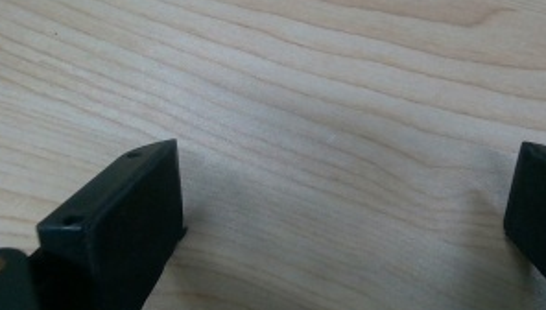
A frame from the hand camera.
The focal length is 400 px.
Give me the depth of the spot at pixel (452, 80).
The camera sees the spot at pixel (452, 80) at a depth of 0.117 m.
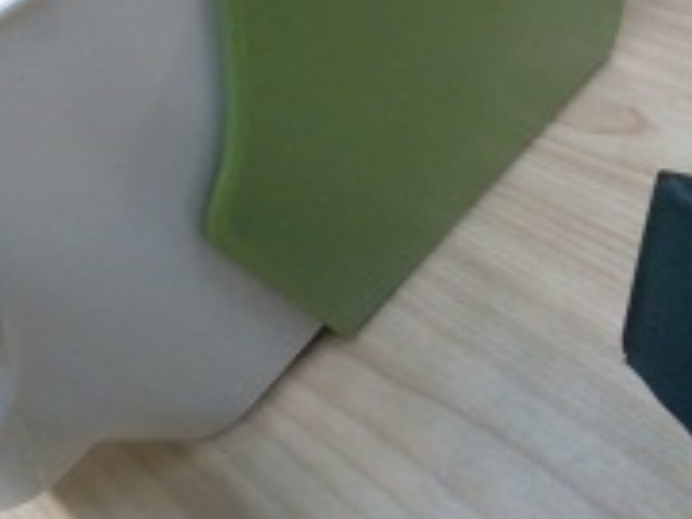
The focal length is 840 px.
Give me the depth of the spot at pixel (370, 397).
The camera sees the spot at pixel (370, 397) at a depth of 0.180 m.
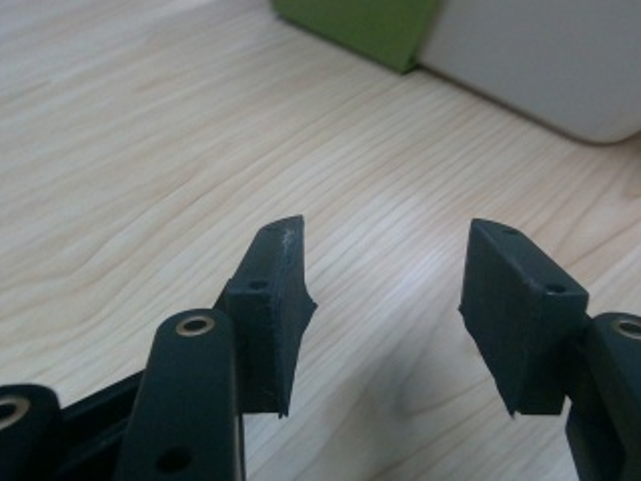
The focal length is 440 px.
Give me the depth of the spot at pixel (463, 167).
The camera sees the spot at pixel (463, 167) at a depth of 0.176 m.
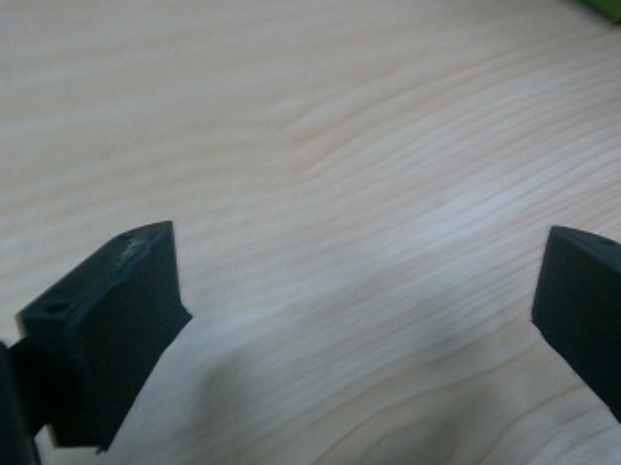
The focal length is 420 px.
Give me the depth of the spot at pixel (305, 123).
The camera sees the spot at pixel (305, 123) at a depth of 0.168 m.
